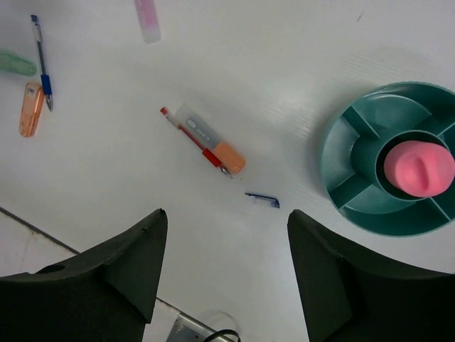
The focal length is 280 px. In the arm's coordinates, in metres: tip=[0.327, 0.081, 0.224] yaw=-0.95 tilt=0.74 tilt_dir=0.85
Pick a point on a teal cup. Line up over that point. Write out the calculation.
Teal cup: pixel (328, 154)
Spot straight below the gripper: (264, 165)
Offset right in the picture: about 0.079 m
Offset up in the picture: about 0.018 m
Picture right, in the arm's axes = (cos(yaw), sin(yaw)) = (cos(-0.95), sin(-0.95)) = (0.582, -0.813)
Picture up, in the arm's axes = (-sin(yaw), cos(yaw)) = (0.813, 0.582)
Move = offset right * picture right + offset up * picture up = 0.079 * (0.582, -0.813) + 0.018 * (0.813, 0.582) = (0.061, -0.054) m
Target = tip + move = (0.327, 0.081) + (0.061, -0.054) = (0.388, 0.027) m
Distance to move = sqrt(0.061^2 + (-0.054)^2) = 0.081 m
Lined up to begin with (within 0.02 m)? 0.081 >= 0.02, so no
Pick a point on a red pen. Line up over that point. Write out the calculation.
Red pen: pixel (193, 137)
Spot straight below the gripper: (264, 165)
Offset right in the picture: about -0.099 m
Offset up in the picture: about 0.038 m
Picture right, in the arm's axes = (cos(yaw), sin(yaw)) = (cos(-0.95), sin(-0.95)) = (0.582, -0.813)
Picture up, in the arm's axes = (-sin(yaw), cos(yaw)) = (0.813, 0.582)
Move = offset right * picture right + offset up * picture up = -0.099 * (0.582, -0.813) + 0.038 * (0.813, 0.582) = (-0.027, 0.103) m
Target = tip + move = (0.327, 0.081) + (-0.027, 0.103) = (0.300, 0.184) m
Distance to move = sqrt((-0.027)^2 + 0.103^2) = 0.106 m
Lined up to begin with (within 0.02 m)? 0.106 >= 0.02, so no
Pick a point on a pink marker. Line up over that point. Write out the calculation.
Pink marker: pixel (419, 168)
Spot straight below the gripper: (264, 165)
Offset right in the picture: about 0.127 m
Offset up in the picture: about 0.017 m
Picture right, in the arm's axes = (cos(yaw), sin(yaw)) = (cos(-0.95), sin(-0.95)) = (0.582, -0.813)
Picture up, in the arm's axes = (-sin(yaw), cos(yaw)) = (0.813, 0.582)
Move = offset right * picture right + offset up * picture up = 0.127 * (0.582, -0.813) + 0.017 * (0.813, 0.582) = (0.088, -0.093) m
Target = tip + move = (0.327, 0.081) + (0.088, -0.093) = (0.415, -0.012) m
Distance to move = sqrt(0.088^2 + (-0.093)^2) = 0.128 m
Lined up to begin with (within 0.02 m)? 0.128 >= 0.02, so no
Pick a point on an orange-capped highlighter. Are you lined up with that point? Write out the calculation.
Orange-capped highlighter: pixel (217, 146)
Spot straight below the gripper: (264, 165)
Offset right in the picture: about -0.063 m
Offset up in the picture: about 0.025 m
Picture right, in the arm's axes = (cos(yaw), sin(yaw)) = (cos(-0.95), sin(-0.95)) = (0.582, -0.813)
Picture up, in the arm's axes = (-sin(yaw), cos(yaw)) = (0.813, 0.582)
Move = offset right * picture right + offset up * picture up = -0.063 * (0.582, -0.813) + 0.025 * (0.813, 0.582) = (-0.016, 0.066) m
Target = tip + move = (0.327, 0.081) + (-0.016, 0.066) = (0.311, 0.147) m
Distance to move = sqrt((-0.016)^2 + 0.066^2) = 0.068 m
Lined up (within 0.02 m)? 0.068 >= 0.02, so no
